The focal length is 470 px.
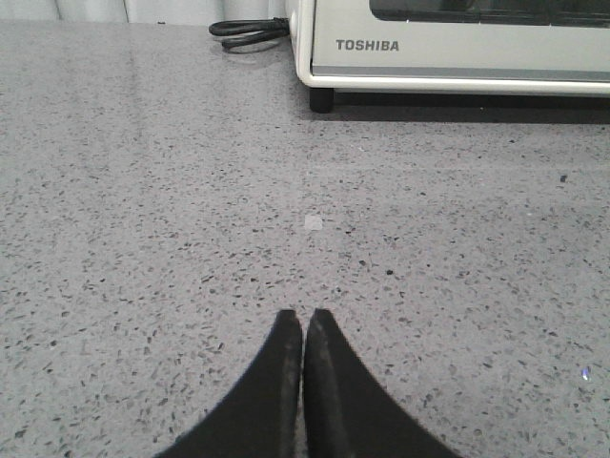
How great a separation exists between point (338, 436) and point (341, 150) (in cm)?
24.3

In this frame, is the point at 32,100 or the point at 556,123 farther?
the point at 32,100

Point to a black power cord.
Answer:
(250, 31)

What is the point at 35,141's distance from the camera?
303 millimetres

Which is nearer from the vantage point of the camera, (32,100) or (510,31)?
(510,31)

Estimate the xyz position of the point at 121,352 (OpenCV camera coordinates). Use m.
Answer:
(-0.066, 0.051, 0.169)

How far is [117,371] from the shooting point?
0.162 meters

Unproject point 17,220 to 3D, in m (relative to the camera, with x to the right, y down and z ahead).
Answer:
(-0.142, 0.005, 0.233)

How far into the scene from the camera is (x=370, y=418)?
69 millimetres

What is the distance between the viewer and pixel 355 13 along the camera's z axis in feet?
0.932

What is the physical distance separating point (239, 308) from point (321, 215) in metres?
0.073

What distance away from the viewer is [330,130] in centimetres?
32.3

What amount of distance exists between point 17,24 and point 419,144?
52.0cm

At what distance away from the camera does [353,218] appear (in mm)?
237

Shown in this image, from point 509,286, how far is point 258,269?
0.349 ft

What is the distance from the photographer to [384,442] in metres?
0.063

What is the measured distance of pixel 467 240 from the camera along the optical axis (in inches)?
8.74

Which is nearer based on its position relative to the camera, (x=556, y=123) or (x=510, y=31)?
(x=510, y=31)
